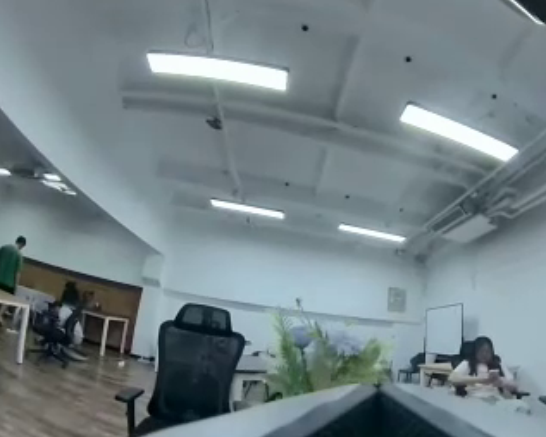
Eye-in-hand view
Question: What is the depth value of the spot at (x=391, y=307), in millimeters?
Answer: roughly 4804 millimeters

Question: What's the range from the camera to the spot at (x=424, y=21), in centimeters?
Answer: roughly 182.0 centimeters

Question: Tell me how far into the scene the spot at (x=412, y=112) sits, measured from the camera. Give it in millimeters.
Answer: roughly 1821 millimeters

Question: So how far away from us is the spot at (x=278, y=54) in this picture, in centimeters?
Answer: roughly 263.5 centimeters

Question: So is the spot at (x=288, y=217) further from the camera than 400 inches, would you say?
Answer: no

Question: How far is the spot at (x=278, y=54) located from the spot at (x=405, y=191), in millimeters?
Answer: roughly 2738 millimeters

